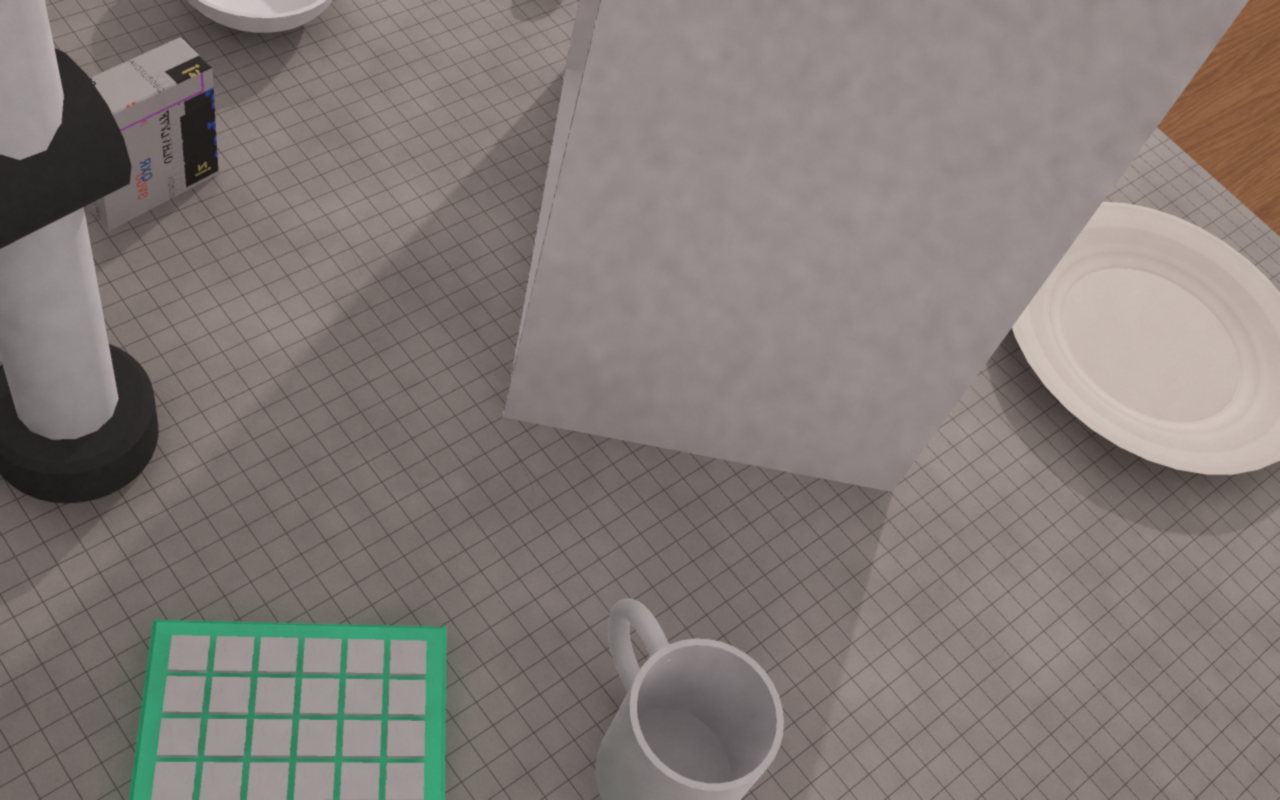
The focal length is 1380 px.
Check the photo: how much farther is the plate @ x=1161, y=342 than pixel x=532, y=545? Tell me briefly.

Taking pixel x=532, y=545 as the reference, the plate @ x=1161, y=342 is farther away by 16cm.

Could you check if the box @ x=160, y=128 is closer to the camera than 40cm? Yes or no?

no

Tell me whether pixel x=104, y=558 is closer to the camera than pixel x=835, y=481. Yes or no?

yes

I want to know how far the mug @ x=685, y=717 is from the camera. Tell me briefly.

The camera is separated from the mug @ x=685, y=717 by 65cm.

